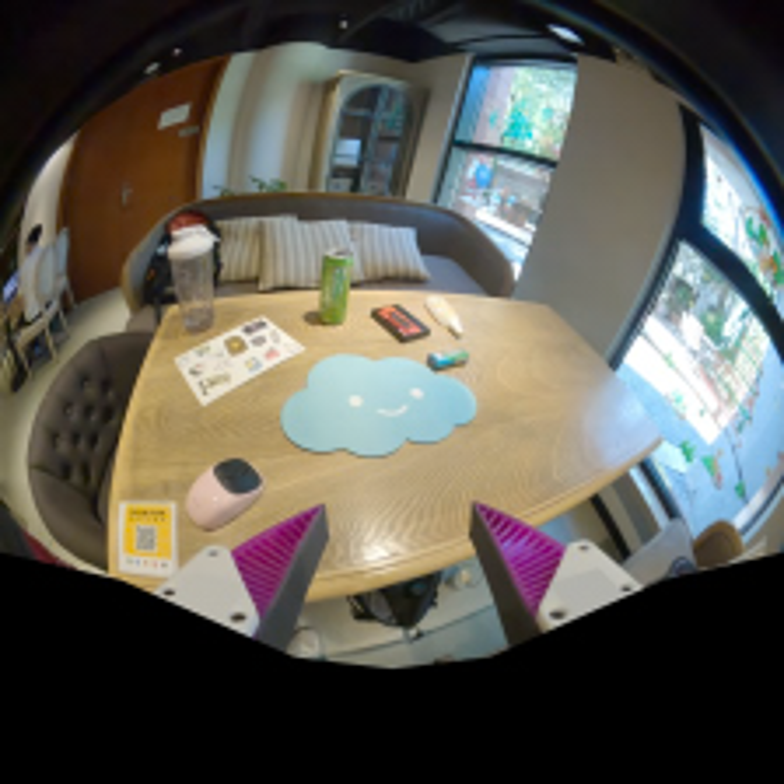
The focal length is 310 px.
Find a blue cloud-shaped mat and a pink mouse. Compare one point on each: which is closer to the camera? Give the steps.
Blue cloud-shaped mat: at (376, 407), depth ≈ 46.7 cm
Pink mouse: at (225, 495), depth ≈ 29.1 cm
Depths: 29.1 < 46.7
Closer: pink mouse
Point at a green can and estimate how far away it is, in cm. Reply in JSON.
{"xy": [337, 288], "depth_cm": 55.5}
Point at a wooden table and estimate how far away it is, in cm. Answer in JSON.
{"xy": [526, 439], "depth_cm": 47.6}
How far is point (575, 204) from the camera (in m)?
1.027
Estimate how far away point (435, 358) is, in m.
0.556
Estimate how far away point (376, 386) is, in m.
0.500
